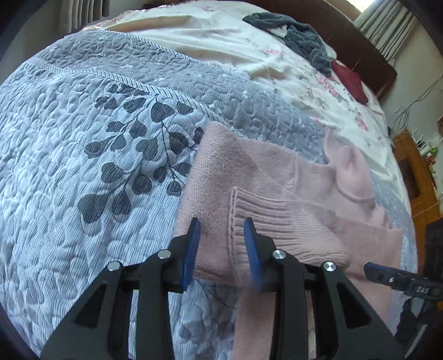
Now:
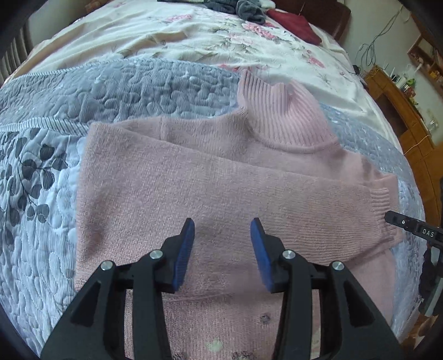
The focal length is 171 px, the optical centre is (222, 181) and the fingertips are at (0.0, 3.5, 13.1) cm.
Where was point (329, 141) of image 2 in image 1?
[369, 196]
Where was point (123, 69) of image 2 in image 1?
[261, 94]
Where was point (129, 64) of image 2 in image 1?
[263, 92]
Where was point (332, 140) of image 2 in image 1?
[371, 196]
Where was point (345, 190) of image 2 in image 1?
[370, 232]
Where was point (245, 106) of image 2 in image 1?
[331, 160]
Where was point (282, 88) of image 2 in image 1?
[347, 149]
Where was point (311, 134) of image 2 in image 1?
[360, 189]
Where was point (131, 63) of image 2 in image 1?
[264, 92]
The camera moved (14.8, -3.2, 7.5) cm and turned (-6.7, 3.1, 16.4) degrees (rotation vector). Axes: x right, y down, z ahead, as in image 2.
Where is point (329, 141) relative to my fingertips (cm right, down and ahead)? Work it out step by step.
In image 1: (369, 196)
Lens distortion: too large to triangulate
Depth: about 22.1 cm
Right of the camera: about 16.6 cm
Down from the camera: about -6.3 cm
From the fingertips = (right, down, depth) - fingertips = (16.6, -6.3, 22.1) - (0.0, 3.5, 13.1) = (16.6, -9.8, 9.0) cm
If I closed now, would that point be between the fingertips? no
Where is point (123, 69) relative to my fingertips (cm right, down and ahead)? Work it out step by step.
In image 1: (261, 94)
Lens distortion: too large to triangulate
Depth: about 17.7 cm
Right of the camera: about -14.6 cm
Down from the camera: about -16.6 cm
From the fingertips = (right, down, depth) - fingertips = (-14.6, -16.6, 17.7) - (0.0, 3.5, 13.1) = (-14.6, -20.1, 4.6) cm
If I closed now, would that point be between the fingertips? no
